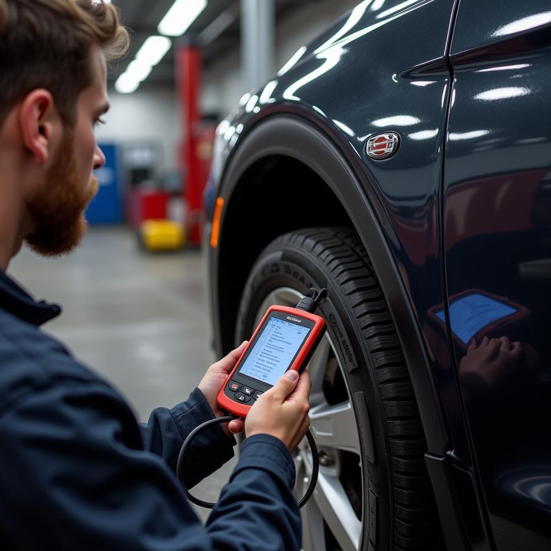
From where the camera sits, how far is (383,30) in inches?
52.3

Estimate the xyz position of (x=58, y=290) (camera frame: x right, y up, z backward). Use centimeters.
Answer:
(-203, -14, -658)

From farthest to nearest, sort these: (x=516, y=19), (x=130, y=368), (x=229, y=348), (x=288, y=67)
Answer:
(x=130, y=368), (x=229, y=348), (x=288, y=67), (x=516, y=19)

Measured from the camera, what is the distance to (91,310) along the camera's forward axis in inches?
216

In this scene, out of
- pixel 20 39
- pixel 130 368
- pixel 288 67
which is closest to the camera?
pixel 20 39

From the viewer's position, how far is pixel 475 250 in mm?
1059

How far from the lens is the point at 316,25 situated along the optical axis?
1147cm

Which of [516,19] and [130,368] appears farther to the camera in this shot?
[130,368]

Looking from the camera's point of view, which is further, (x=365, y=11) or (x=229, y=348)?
(x=229, y=348)

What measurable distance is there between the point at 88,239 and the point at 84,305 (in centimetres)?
779

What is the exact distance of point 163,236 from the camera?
10.1m

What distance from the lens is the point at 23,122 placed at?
78 cm

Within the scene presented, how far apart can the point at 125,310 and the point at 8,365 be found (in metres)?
4.97

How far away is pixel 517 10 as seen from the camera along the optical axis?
1.04 m

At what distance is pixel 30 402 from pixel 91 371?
123mm

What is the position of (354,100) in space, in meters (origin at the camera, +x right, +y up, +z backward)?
(0.15, 0.33, -1.33)

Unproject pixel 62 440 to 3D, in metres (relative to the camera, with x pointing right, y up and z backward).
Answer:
(-0.20, -0.15, -0.66)

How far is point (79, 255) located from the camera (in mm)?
9772

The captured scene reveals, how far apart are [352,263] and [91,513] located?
825 millimetres

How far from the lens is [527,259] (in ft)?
3.28

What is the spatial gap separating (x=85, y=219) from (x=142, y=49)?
15.2 meters

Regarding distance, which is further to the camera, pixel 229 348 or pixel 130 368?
pixel 130 368

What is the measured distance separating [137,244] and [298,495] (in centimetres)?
1031
